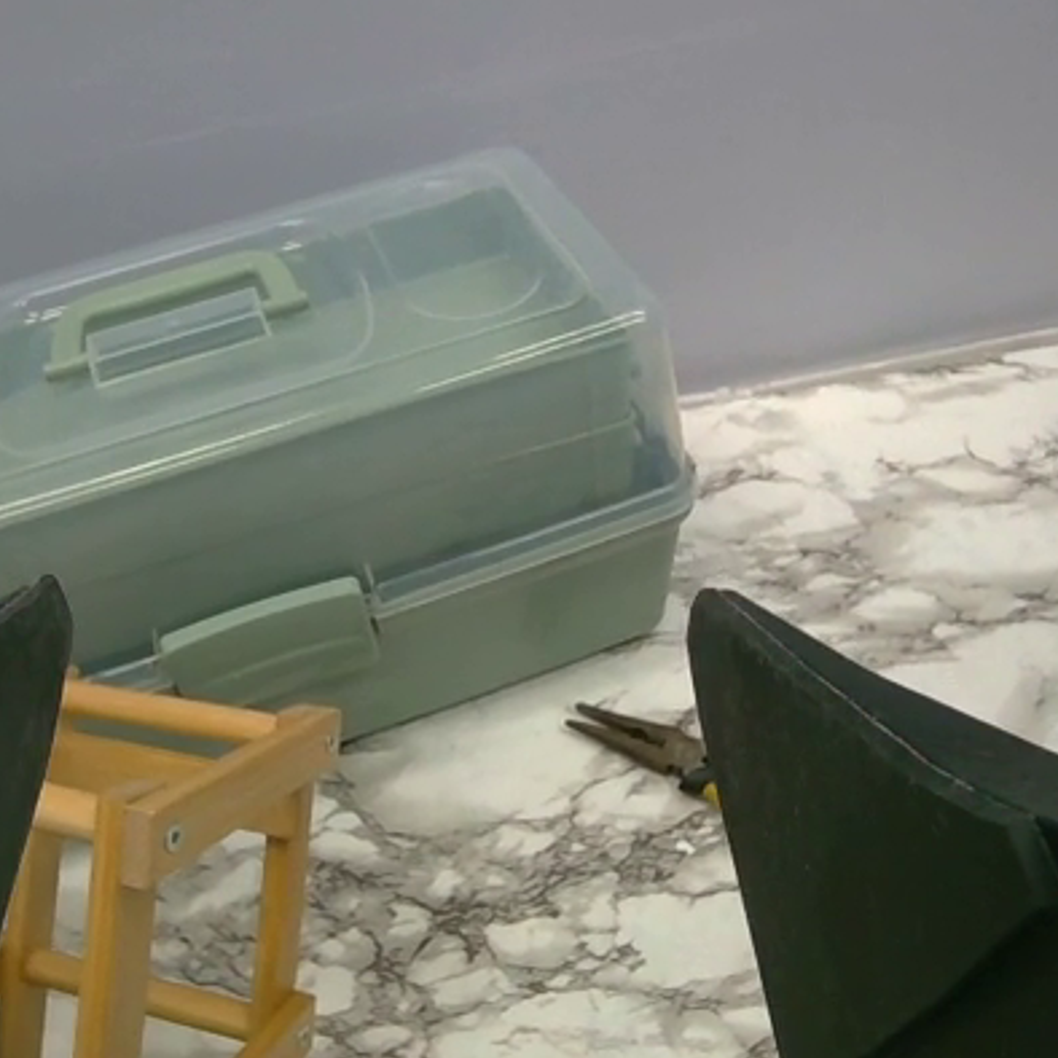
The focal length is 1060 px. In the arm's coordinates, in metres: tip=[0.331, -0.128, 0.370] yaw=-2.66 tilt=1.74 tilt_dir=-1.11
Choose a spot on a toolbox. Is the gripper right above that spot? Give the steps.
Toolbox: pixel (342, 452)
Spot straight below the gripper: below the picture
Error right in the picture ≈ -0.050 m
Error up in the picture ≈ 0.237 m
Picture right, in the arm's axes = (cos(yaw), sin(yaw)) = (cos(-2.66), sin(-2.66)) = (-0.886, -0.463)
Picture up, in the arm's axes = (-sin(yaw), cos(yaw)) = (0.463, -0.886)
Move = error right · picture right + error up · picture up = -0.050 · (-0.886, -0.463) + 0.237 · (0.463, -0.886) = (0.154, -0.187) m
Target = tip + move = (0.331, -0.128) + (0.154, -0.187) = (0.485, -0.315) m
Length of the move = √(0.154² + (-0.187)²) = 0.242 m
Lined up (within 0.02 m)? 0.242 ≥ 0.02, so no
